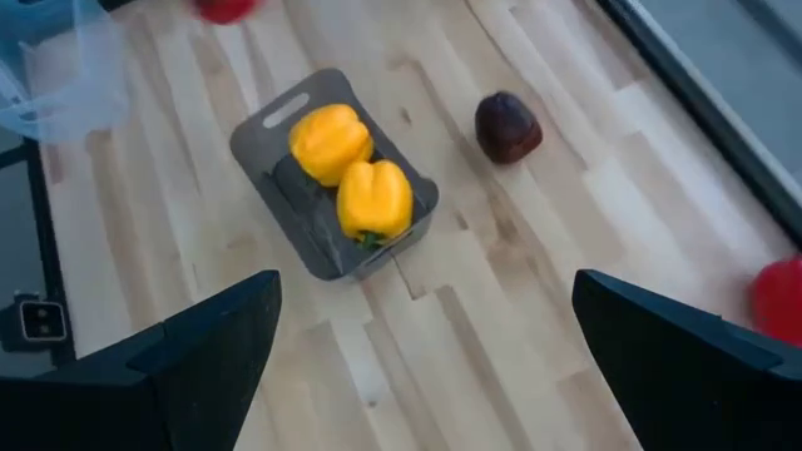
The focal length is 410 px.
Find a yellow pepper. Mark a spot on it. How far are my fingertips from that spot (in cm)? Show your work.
Where the fingertips would meet: at (439, 294), depth ≈ 10.9 cm
Yellow pepper: at (330, 137), depth ≈ 40.7 cm
Ahead = object depth - fingertip depth = 40.7 - 10.9 = 29.8 cm
Right of the fingertips ≈ -8.0 cm
Down from the fingertips ≈ -10.6 cm
Straight-line distance = √(ahead² + right² + down²) = √(29.8² + (-8.0)² + (-10.6)²) = 32.6 cm
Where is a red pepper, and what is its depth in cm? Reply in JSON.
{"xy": [775, 293], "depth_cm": 35.5}
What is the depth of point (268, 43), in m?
0.541
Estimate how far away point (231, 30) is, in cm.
55.5
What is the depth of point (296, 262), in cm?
45.0
